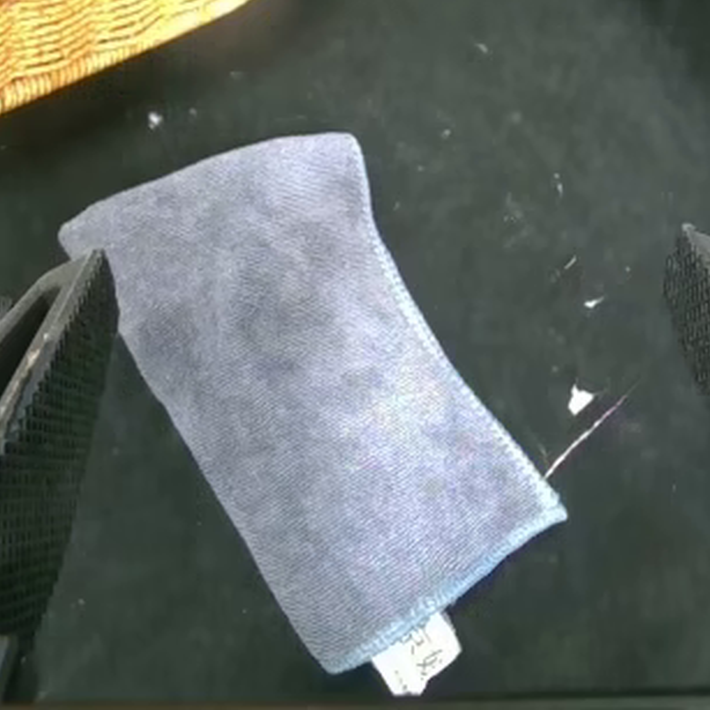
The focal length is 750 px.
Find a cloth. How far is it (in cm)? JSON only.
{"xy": [382, 491], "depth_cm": 24.3}
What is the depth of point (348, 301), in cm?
27.0
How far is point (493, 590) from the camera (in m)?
0.26
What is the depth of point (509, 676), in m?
0.25
